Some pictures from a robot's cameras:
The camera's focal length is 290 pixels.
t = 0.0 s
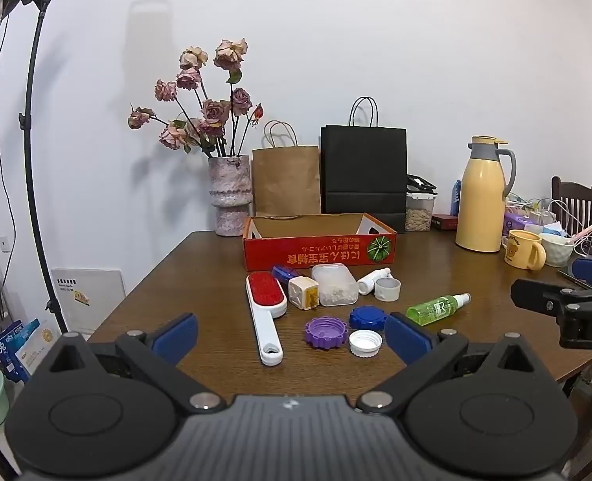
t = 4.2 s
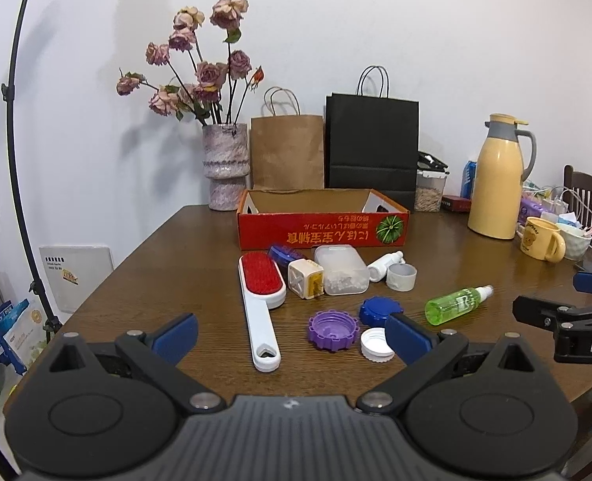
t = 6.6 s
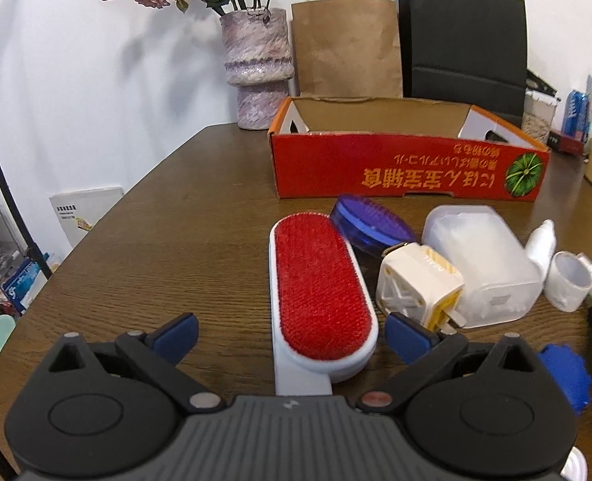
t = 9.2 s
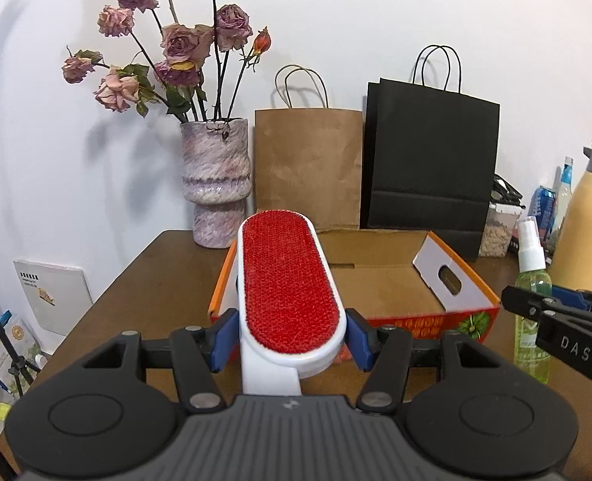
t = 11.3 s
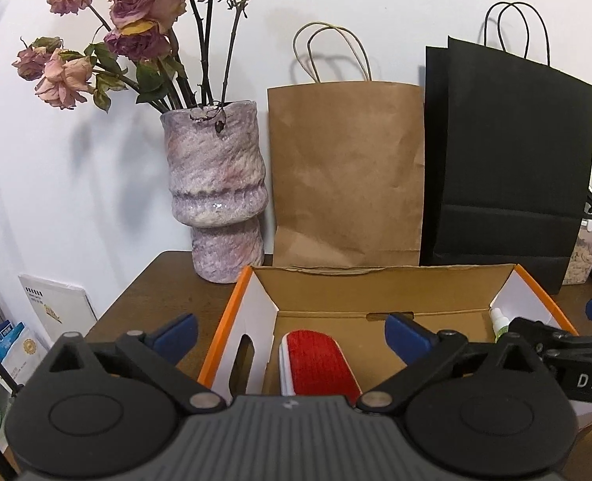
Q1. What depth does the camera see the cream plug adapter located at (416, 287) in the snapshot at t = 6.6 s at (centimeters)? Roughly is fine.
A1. 14

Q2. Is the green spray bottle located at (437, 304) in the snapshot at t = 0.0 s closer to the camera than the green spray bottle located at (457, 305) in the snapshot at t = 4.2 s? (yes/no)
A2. no

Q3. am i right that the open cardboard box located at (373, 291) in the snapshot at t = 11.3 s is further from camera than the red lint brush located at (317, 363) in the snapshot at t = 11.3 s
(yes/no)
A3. yes

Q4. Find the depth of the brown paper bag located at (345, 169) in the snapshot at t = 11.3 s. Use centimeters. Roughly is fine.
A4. 36

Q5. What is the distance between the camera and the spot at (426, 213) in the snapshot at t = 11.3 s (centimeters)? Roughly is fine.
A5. 37

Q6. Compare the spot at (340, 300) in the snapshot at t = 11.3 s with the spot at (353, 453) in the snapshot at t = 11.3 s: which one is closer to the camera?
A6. spot at (353, 453) in the snapshot at t = 11.3 s

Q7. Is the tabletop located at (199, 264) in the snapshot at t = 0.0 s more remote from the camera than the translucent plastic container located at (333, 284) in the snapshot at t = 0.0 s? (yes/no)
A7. yes

